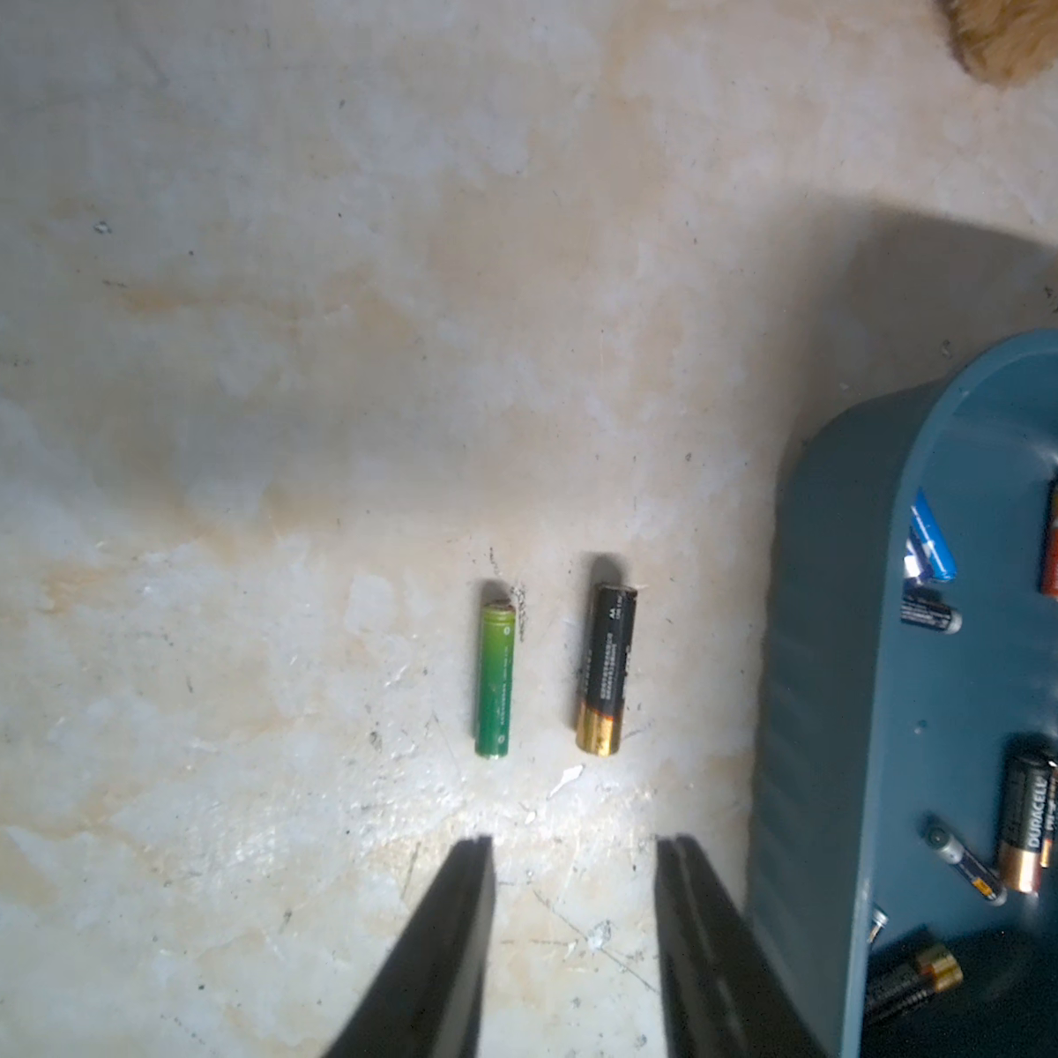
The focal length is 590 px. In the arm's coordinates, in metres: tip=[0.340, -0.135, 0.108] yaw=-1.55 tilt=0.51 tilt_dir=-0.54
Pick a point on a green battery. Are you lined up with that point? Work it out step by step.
Green battery: at (496, 614)
Going straight down, the gripper lands at: (509, 700)
Error right in the picture ≈ -0.003 m
Error up in the picture ≈ 0.025 m
Picture right, in the arm's axes = (cos(yaw), sin(yaw)) = (cos(-1.55), sin(-1.55)) = (0.021, -1.000)
Picture up, in the arm's axes = (-sin(yaw), cos(yaw)) = (1.000, 0.021)
Move = error right × picture right + error up × picture up = -0.003 × (0.021, -1.000) + 0.025 × (1.000, 0.021) = (0.025, 0.004) m
Goal = tip + move = (0.340, -0.135) + (0.025, 0.004) = (0.365, -0.131) m
Length of the move = √(0.025² + 0.004²) = 0.025 m
Lined up (within 0.02 m)? 0.025 ≥ 0.02, so no
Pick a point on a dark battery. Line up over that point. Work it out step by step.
Dark battery: at (614, 600)
Going straight down, the gripper lands at: (509, 700)
Error right in the picture ≈ 0.032 m
Error up in the picture ≈ 0.027 m
Picture right, in the arm's axes = (cos(yaw), sin(yaw)) = (cos(-1.55), sin(-1.55)) = (0.021, -1.000)
Picture up, in the arm's axes = (-sin(yaw), cos(yaw)) = (1.000, 0.021)
Move = error right × picture right + error up × picture up = 0.032 × (0.021, -1.000) + 0.027 × (1.000, 0.021) = (0.028, -0.031) m
Goal = tip + move = (0.340, -0.135) + (0.028, -0.031) = (0.368, -0.166) m
Length of the move = √(0.028² + (-0.031)²) = 0.042 m
Lined up before moving (within 0.02 m)? 0.042 ≥ 0.02, so no
